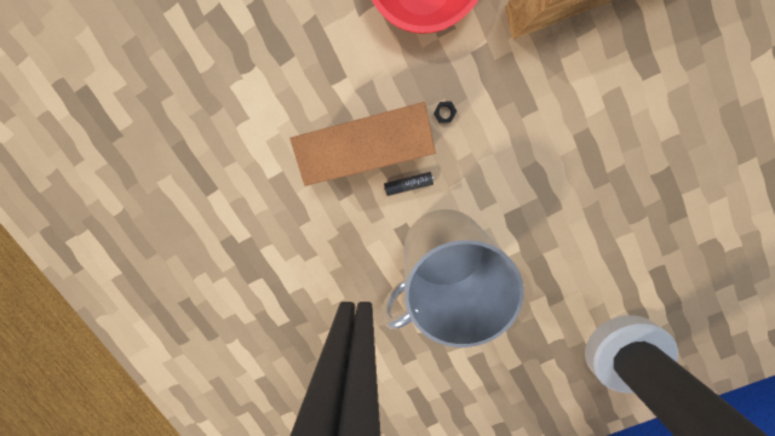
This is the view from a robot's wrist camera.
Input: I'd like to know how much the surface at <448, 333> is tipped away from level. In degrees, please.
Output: 90
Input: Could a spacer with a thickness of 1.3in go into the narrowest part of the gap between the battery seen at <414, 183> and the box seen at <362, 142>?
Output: nope
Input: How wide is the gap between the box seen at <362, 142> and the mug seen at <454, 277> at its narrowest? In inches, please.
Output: 2.5
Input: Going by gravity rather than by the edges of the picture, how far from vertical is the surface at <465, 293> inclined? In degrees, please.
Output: 0
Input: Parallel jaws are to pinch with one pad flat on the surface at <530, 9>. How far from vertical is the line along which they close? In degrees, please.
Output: 90
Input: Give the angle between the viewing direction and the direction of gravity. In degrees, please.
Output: 14
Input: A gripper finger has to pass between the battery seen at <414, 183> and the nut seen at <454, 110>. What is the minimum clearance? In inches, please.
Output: 1.9
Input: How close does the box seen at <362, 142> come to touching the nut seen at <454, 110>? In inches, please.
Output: 0.5
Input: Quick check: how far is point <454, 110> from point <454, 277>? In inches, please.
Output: 7.0
